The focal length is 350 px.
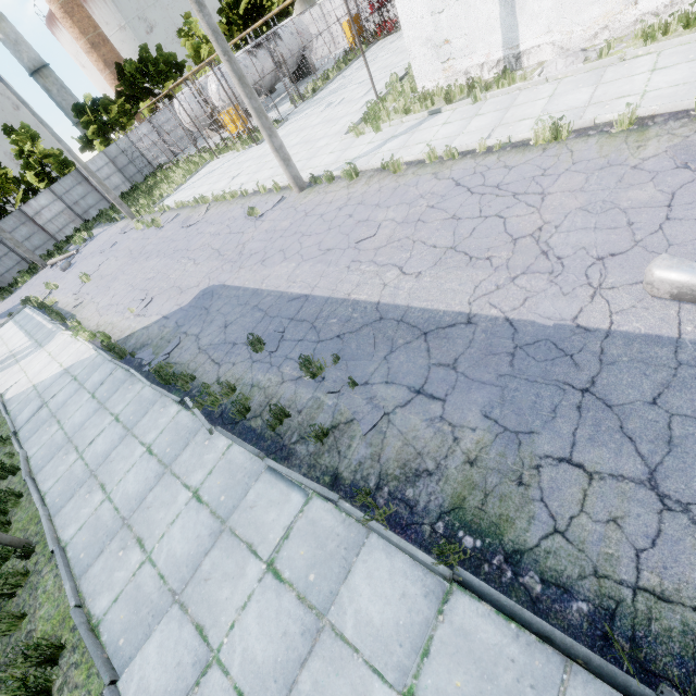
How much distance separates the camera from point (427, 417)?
4.67 meters

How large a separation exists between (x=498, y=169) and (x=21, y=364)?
18.2 m

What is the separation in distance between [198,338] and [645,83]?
11658 mm

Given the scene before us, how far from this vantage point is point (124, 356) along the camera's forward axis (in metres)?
10.1

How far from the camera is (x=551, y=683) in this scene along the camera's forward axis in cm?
273

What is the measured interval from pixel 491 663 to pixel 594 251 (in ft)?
17.4

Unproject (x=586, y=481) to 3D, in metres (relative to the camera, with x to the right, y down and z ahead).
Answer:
(2.37, 1.32, 3.46)

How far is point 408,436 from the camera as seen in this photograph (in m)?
4.61

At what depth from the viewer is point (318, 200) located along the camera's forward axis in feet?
37.2

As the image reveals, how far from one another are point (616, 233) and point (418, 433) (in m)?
4.29

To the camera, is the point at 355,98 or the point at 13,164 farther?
the point at 13,164

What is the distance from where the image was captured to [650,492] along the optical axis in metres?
3.20

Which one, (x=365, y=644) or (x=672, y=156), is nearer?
(x=365, y=644)

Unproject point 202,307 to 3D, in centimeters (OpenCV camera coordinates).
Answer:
(-416, -117, 996)

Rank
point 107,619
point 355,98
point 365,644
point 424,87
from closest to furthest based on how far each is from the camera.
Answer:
1. point 365,644
2. point 107,619
3. point 424,87
4. point 355,98

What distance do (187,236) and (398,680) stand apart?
16.4 meters

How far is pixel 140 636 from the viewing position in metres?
4.45

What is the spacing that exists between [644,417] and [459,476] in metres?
1.98

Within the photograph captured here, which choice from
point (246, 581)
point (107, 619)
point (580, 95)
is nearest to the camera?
point (246, 581)

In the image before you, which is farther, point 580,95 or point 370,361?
point 580,95

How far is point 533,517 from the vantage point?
3463mm

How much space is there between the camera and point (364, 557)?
386cm

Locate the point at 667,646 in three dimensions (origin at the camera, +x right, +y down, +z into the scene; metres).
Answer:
(2.39, 2.23, 2.60)
